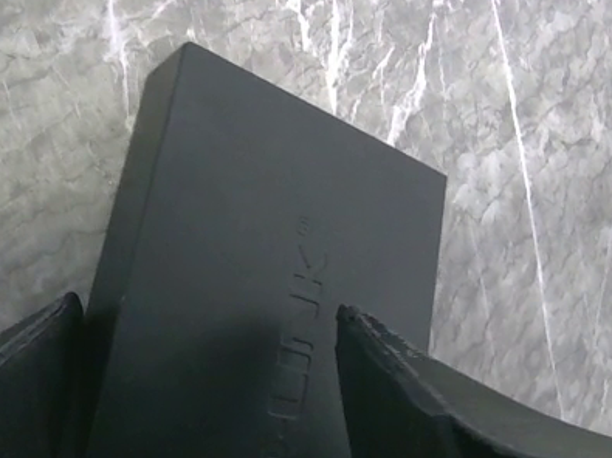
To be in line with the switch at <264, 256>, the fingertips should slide 1.4 cm to the right.
